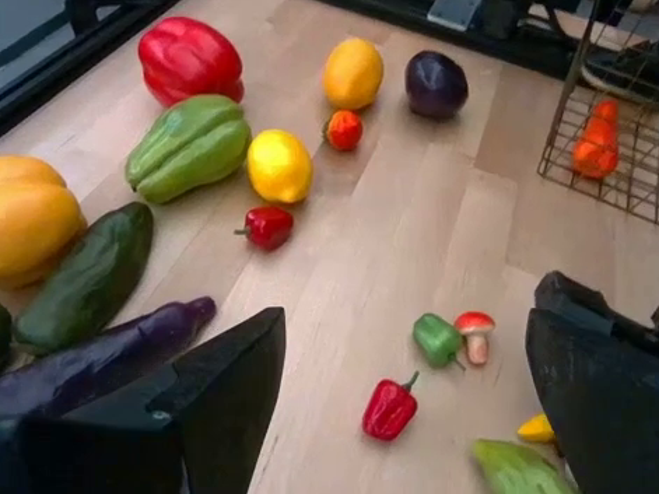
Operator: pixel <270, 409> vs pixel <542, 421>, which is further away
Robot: pixel <542, 421>
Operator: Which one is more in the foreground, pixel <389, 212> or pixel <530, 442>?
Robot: pixel <530, 442>
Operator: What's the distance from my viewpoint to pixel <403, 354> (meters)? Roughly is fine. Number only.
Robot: 0.31
